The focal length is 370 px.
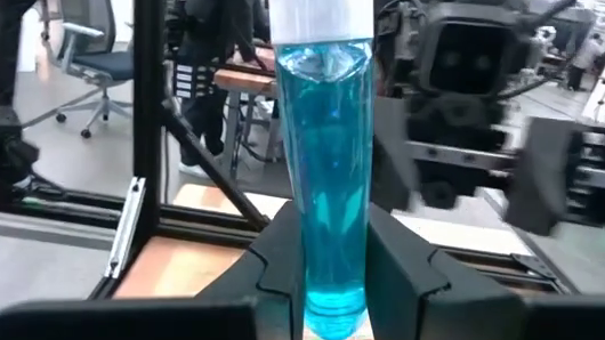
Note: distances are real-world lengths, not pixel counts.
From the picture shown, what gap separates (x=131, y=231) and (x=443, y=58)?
20.46 inches

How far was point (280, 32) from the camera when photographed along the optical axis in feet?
0.248

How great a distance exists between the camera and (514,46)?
0.683 feet

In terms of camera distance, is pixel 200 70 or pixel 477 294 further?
pixel 200 70

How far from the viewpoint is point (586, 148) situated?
207 mm

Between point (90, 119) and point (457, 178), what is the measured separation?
3.386 metres

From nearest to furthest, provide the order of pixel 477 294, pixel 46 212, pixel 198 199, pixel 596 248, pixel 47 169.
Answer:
pixel 477 294 < pixel 46 212 < pixel 198 199 < pixel 47 169 < pixel 596 248

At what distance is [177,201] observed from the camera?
29.06 inches

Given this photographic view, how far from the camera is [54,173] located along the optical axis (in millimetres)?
2232

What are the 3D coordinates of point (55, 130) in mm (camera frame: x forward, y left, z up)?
(2741, 1856, 296)

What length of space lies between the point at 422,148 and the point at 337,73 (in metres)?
0.159

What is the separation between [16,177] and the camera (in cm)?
61.8

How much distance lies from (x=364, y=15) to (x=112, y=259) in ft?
1.891

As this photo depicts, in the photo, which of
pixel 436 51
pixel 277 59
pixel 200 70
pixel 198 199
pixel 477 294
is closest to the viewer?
pixel 477 294

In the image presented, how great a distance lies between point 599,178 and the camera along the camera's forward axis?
203 mm

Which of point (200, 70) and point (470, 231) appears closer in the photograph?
point (470, 231)

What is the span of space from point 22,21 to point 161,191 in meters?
0.341

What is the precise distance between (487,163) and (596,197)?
6.2 cm

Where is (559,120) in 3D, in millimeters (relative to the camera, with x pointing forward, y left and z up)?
(192, -134, 26)

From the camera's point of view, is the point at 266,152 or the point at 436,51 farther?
the point at 266,152

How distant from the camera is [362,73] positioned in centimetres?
7.5

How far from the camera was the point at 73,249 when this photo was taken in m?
1.704

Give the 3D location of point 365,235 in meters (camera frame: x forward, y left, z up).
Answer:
(0.091, -0.015, -0.016)
